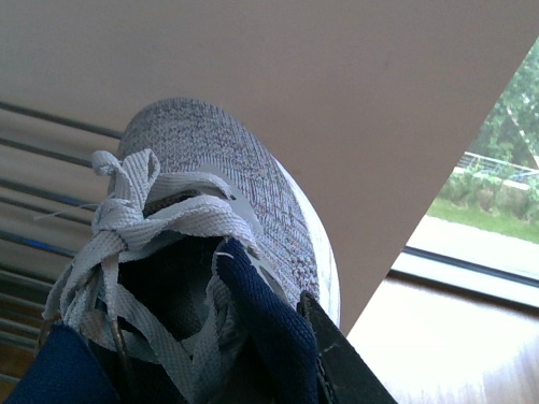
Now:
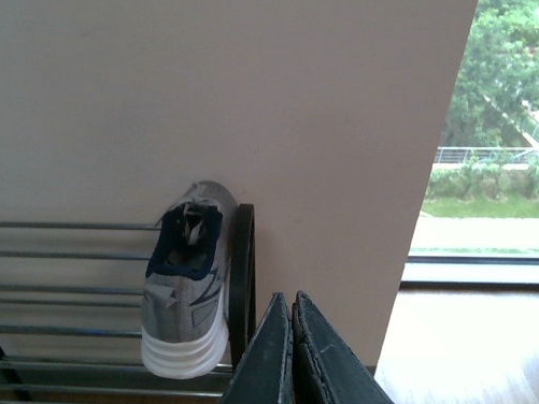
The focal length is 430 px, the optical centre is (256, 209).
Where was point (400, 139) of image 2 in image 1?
[406, 161]
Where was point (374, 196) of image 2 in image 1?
[366, 209]
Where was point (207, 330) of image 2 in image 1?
hidden
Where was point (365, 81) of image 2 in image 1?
[384, 95]
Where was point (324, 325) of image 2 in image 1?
on the gripper
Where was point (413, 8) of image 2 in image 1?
[455, 31]
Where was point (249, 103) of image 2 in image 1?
[256, 92]
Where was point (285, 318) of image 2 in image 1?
on the gripper
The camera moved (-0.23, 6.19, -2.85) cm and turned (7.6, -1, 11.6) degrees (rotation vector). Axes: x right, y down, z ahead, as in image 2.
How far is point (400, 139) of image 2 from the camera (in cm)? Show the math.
Match in image 1: (406, 161)
Lens distortion: small
With the camera's turn undone = (406, 161) rotated by (-7.6, 1, -11.6) degrees = (406, 188)
Shift in y = 188 − 139 = 49 px
Pixels from centre = 188 − 209 = -21 px
Depth = (focal length × move down − pixels from centre × move ahead) / shift = (430 × 6.19 − (-21) × (-2.85)) / 49 = (2661.7 − 59.85) / 49 = 2601.85 / 49 = 53.1 cm
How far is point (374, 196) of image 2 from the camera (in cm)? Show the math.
Match in image 1: (366, 209)
Lens distortion: small
With the camera's turn undone = (366, 209) rotated by (-7.6, 1, -11.6) degrees = (378, 243)
Shift in y = 243 − 196 = 47 px
Pixels from centre = 243 − 209 = 34 px
Depth = (focal length × move down − pixels from centre × move ahead) / shift = (430 × 6.19 − 34 × (-2.85)) / 47 = (2661.7 − (-96.9)) / 47 = 2758.6 / 47 = 58.7 cm
